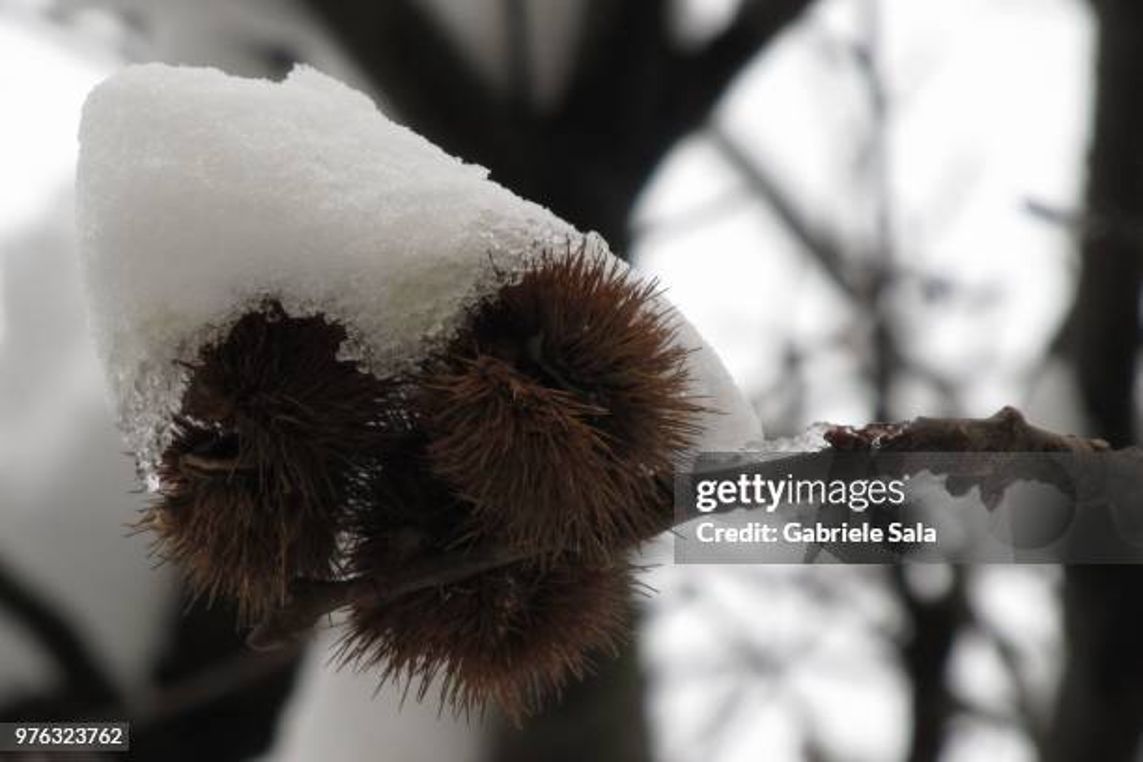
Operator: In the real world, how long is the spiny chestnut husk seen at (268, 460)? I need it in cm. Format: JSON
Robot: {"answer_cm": 6.0}
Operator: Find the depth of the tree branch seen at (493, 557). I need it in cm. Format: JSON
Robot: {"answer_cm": 36.3}
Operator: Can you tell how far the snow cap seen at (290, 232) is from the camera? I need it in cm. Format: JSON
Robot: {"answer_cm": 35.1}
